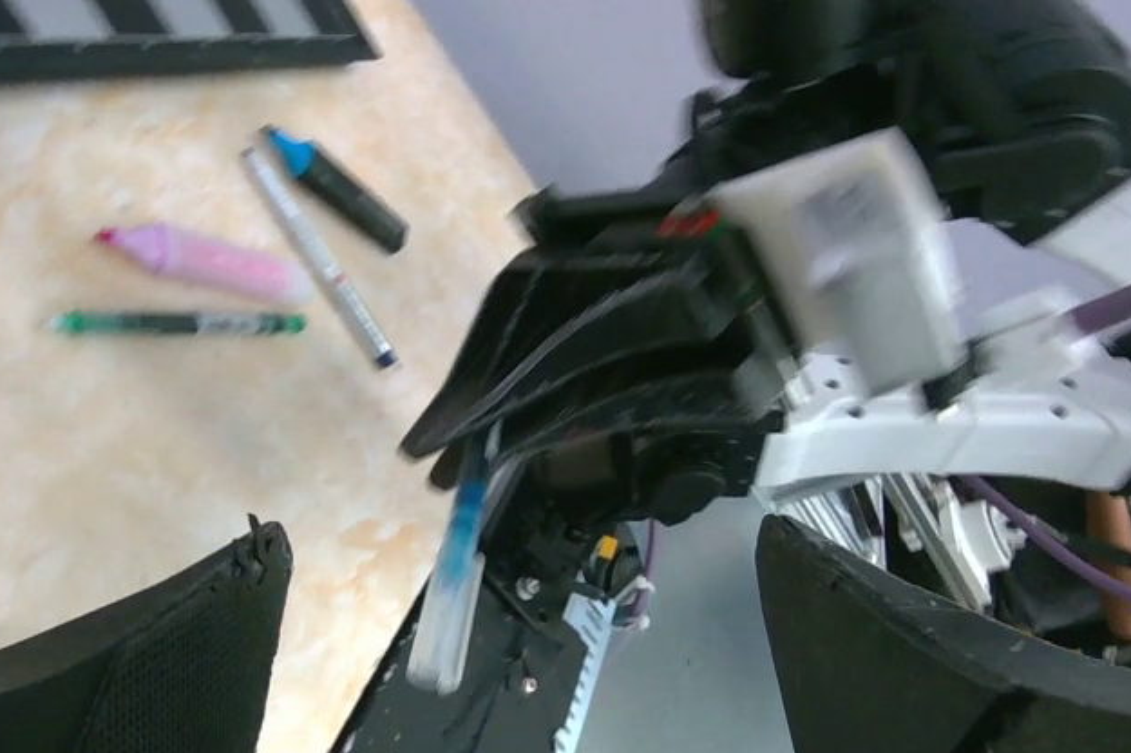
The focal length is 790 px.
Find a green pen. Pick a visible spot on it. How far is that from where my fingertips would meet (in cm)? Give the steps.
Where the fingertips would meet: at (528, 536), depth ≈ 14.9 cm
Green pen: at (178, 324), depth ≈ 33.0 cm
Ahead = object depth - fingertip depth = 33.0 - 14.9 = 18.1 cm
Right of the fingertips ≈ -14.8 cm
Down from the fingertips ≈ -6.6 cm
Straight-line distance = √(ahead² + right² + down²) = √(18.1² + (-14.8)² + (-6.6)²) = 24.3 cm
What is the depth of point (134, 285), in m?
0.329
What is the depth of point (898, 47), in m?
0.246
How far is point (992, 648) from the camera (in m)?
0.084
